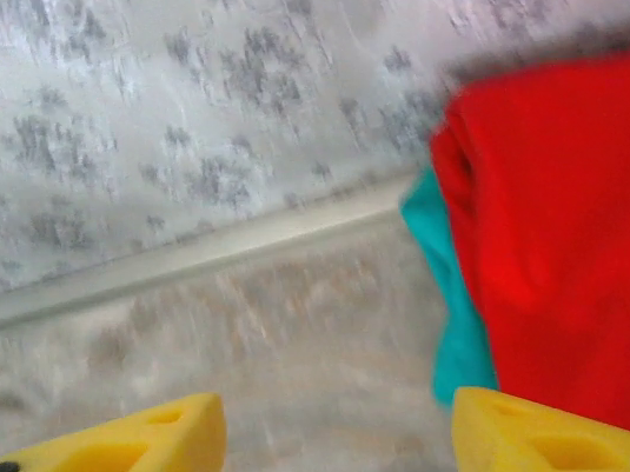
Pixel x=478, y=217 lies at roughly 19.6 cm from the camera.
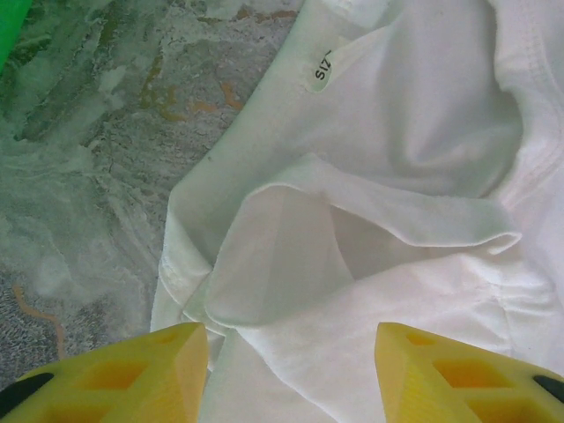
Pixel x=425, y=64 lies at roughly 13.7 cm from the camera.
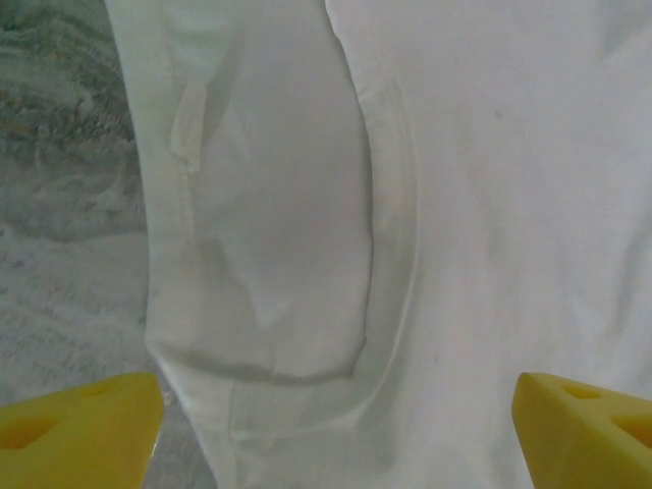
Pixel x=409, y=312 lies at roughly 16.6 cm from the camera.
